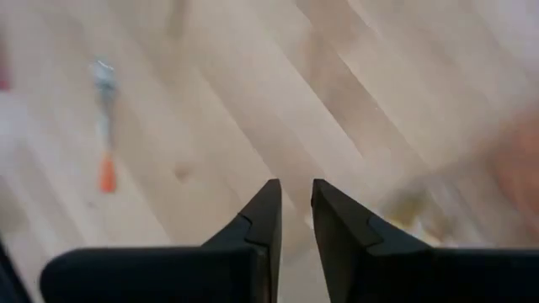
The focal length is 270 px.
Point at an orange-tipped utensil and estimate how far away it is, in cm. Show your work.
Position in the image: (104, 71)
Edge pixels: (103, 59), (110, 192)
Apparent span = √((110 - 103)² + (192 - 59)²) = 133 px
Actual span ≈ 16.9 cm
Depth = focal length · actual span / apparent span = 270 · 16.9 / 133 = 34.3 cm
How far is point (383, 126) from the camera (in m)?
0.301
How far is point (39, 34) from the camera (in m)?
0.363
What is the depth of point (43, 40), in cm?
36.2
